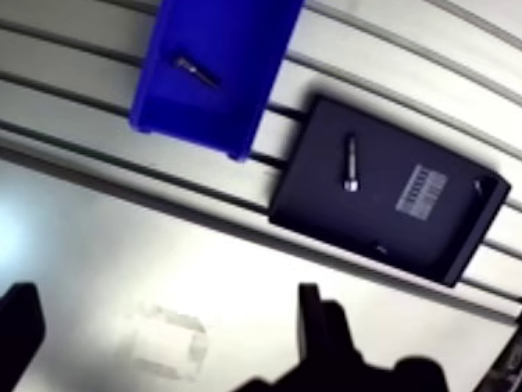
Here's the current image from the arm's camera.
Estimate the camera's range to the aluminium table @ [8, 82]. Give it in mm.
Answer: roughly 467 mm
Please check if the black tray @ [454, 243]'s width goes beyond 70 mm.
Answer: yes
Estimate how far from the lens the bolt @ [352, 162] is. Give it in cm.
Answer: roughly 48.4 cm
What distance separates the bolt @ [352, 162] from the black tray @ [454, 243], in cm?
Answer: roughly 14.5 cm
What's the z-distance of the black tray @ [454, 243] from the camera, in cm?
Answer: roughly 52.6 cm
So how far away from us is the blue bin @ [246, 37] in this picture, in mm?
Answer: roughly 449 mm
